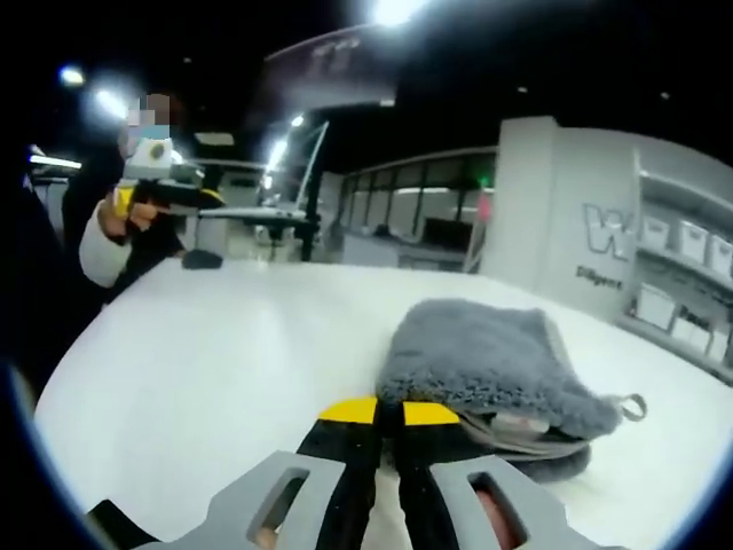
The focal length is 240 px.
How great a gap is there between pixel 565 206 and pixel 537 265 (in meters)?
0.705

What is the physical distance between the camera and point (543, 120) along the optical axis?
1.792 m

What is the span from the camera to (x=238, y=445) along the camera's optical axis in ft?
0.355

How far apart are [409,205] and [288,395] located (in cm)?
463.7

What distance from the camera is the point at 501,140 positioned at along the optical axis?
2256 millimetres

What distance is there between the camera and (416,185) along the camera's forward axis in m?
4.298

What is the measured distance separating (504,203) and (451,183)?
152.4 cm

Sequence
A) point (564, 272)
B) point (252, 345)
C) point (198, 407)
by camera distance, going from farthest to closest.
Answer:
point (564, 272)
point (252, 345)
point (198, 407)

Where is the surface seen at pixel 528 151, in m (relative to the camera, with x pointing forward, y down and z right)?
(2.014, -1.459, 1.626)

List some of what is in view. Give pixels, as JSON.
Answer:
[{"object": "towel", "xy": [494, 368]}]

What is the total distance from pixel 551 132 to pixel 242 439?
3096 millimetres

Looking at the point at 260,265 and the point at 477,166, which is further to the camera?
the point at 477,166

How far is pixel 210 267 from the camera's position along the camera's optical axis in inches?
17.07

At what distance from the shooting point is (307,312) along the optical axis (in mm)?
347

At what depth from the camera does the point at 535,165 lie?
198.7 cm

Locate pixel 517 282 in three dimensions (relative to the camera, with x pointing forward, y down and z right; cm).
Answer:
(233.2, -2.4, 147.2)

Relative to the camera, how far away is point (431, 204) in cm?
405.6

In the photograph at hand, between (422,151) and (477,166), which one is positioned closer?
(477,166)
